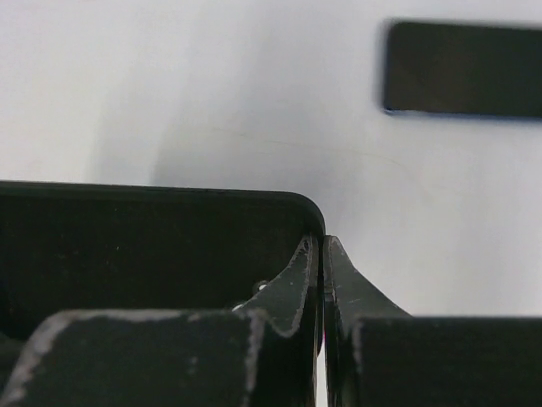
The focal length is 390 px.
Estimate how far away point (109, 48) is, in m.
0.291
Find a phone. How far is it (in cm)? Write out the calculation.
Pixel: (445, 68)
Endpoints: (482, 115), (486, 25)
Size in the image = √((486 - 482)² + (115 - 25)²) = 90 px
Actual size ≈ 6.6 cm
Distance from the camera = focal length · actual size / size in the image = 390 · 6.6 / 90 = 28.6 cm
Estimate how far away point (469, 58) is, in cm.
27.6
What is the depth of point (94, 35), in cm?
29.2
